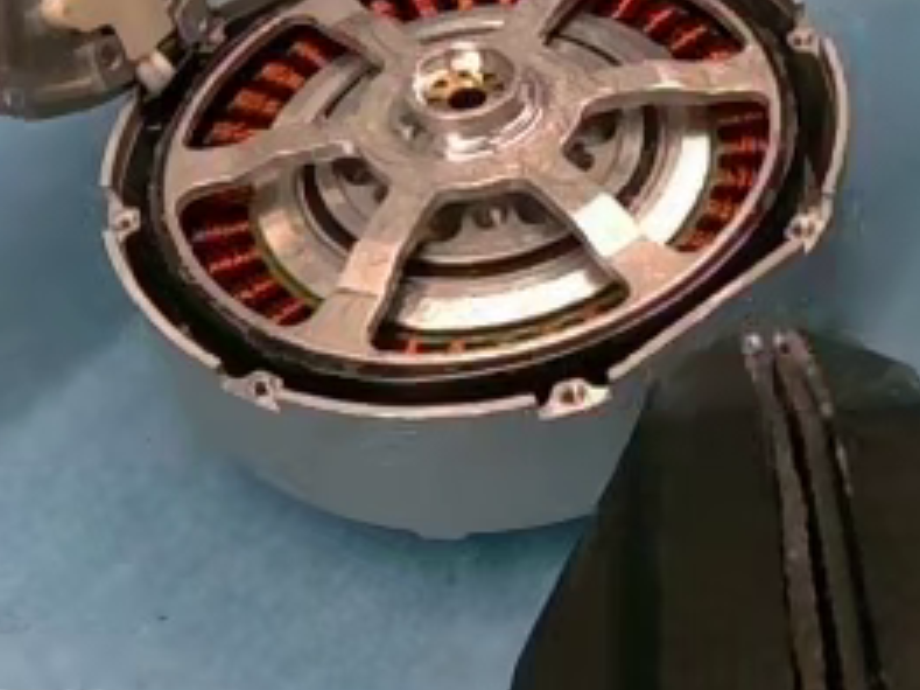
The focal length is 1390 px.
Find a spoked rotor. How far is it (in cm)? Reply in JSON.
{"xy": [456, 169], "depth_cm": 16.3}
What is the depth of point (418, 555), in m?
0.170
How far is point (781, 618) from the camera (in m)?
0.069
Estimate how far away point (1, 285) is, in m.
0.202
